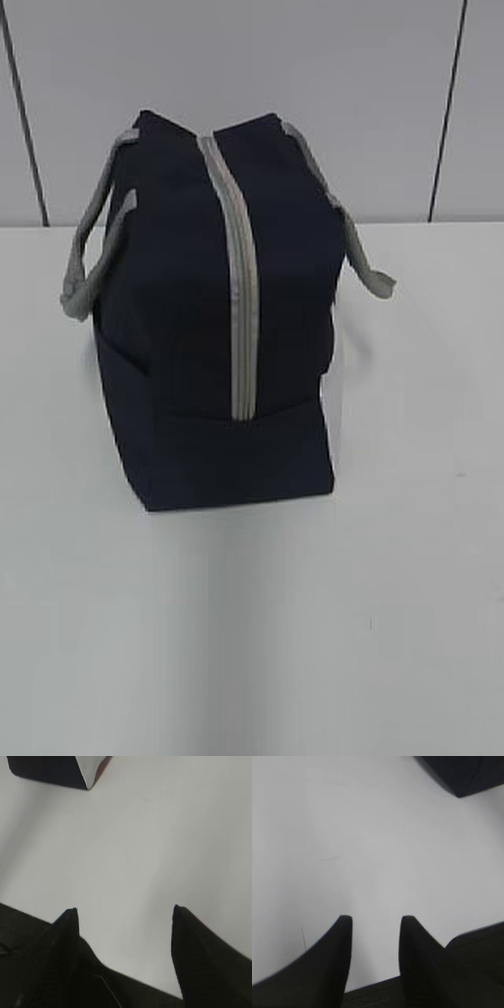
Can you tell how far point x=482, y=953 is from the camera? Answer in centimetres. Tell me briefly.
I'd say 113.6cm.
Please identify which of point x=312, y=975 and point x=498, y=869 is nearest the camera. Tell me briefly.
Looks like point x=312, y=975.
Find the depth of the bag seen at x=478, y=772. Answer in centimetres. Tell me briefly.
Roughly 39.7cm.
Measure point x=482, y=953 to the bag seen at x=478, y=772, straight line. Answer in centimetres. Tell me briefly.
They're about 92.6cm apart.
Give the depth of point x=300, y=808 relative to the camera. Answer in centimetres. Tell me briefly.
Approximately 42.5cm.
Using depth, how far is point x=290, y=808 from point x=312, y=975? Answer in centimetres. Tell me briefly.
roughly 40.6cm
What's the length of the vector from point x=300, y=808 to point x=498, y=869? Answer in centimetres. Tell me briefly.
They're about 32.6cm apart.
